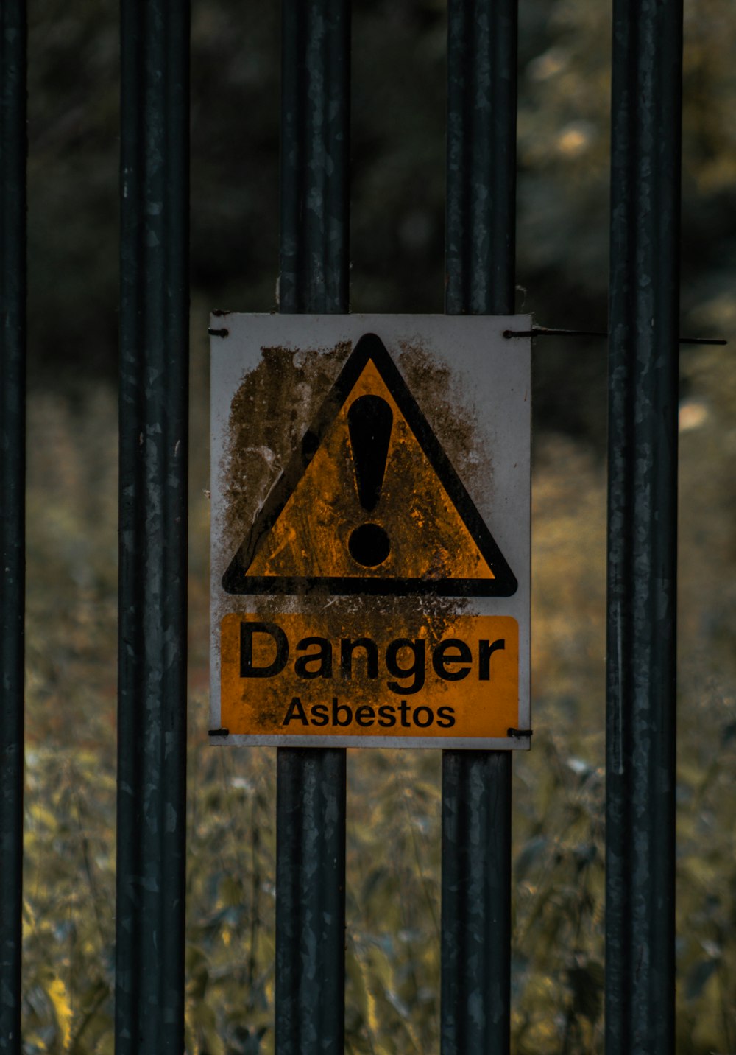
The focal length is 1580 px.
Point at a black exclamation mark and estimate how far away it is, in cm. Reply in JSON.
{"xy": [369, 474], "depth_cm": 146.8}
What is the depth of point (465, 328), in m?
1.466
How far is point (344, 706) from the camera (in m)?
1.466
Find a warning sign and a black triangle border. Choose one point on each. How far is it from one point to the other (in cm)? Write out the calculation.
Warning sign: pixel (372, 530), depth ≈ 147.2 cm
Black triangle border: pixel (301, 466), depth ≈ 147.1 cm
Gap in the image plane ≈ 8.8 cm
Depth gap = 147.2 - 147.1 = 0.1 cm
Total distance = √(gap in the image plane² + depth gap²) = √(8.8² + 0.1²) = 8.8 cm
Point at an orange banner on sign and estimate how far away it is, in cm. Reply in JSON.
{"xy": [368, 676], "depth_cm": 147.0}
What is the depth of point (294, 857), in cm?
148.1
